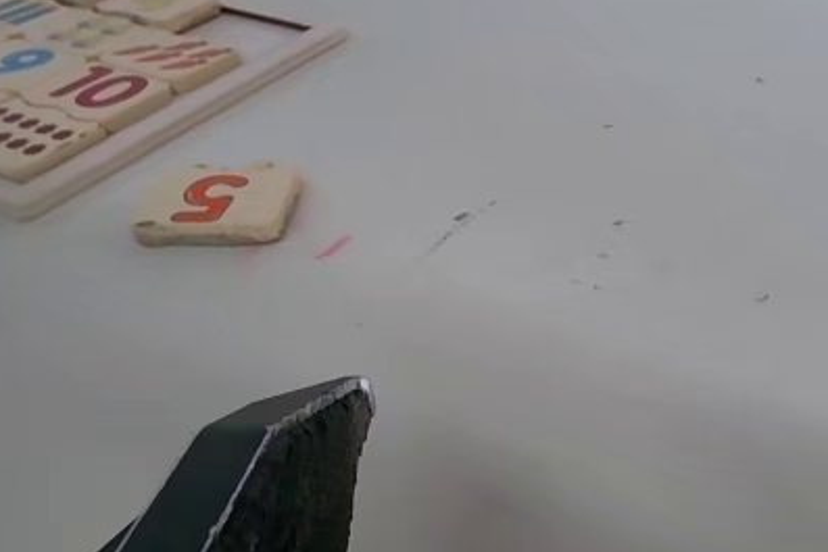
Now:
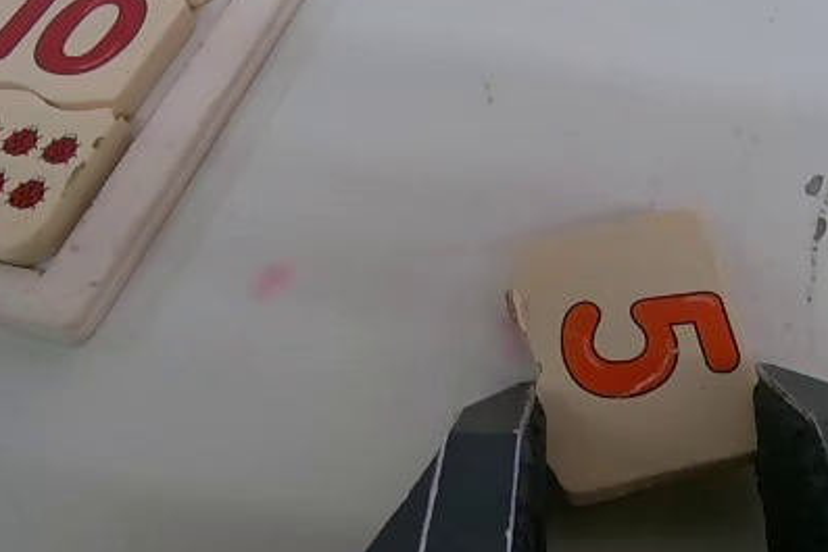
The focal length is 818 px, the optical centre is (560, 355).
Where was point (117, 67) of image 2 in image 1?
[114, 108]
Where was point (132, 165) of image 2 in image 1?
[95, 149]
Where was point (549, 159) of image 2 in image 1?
[318, 182]
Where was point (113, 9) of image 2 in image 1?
[128, 84]
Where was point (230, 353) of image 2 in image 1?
[95, 233]
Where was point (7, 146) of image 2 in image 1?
[37, 130]
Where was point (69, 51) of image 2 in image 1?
[94, 98]
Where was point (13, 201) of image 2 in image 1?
[25, 151]
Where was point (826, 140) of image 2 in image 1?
[483, 196]
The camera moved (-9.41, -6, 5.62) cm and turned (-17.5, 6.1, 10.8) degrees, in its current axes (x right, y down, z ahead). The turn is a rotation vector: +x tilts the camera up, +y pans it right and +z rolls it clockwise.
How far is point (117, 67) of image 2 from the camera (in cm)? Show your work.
Match in image 1: (114, 108)
Lens distortion: small
With the camera's turn undone = (114, 108) rotated by (17.5, -6.1, -10.8) degrees = (-159, -109)
Disparity in x = -159 − 117 = -276 px
Pixels from centre = -159 − 560 = -719 px
Depth = (focal length × move right − pixels from centre × move ahead) / disparity = (818 × (-9.41) − (-719) × 5.62) / (-276) = (-7697.38 − (-4040.78)) / (-276) = -3656.6 / (-276) = 13.2 cm
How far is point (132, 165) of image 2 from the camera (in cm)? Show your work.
Match in image 1: (95, 149)
Lens distortion: small
With the camera's turn undone = (95, 149) rotated by (17.5, -6.1, -10.8) degrees = (-161, -51)
Disparity in x = -161 − 132 = -293 px
Pixels from centre = -161 − 560 = -721 px
Depth = (focal length × move right − pixels from centre × move ahead) / disparity = (818 × (-9.41) − (-721) × 5.62) / (-293) = (-7697.38 − (-4052.02)) / (-293) = -3645.36 / (-293) = 12.4 cm
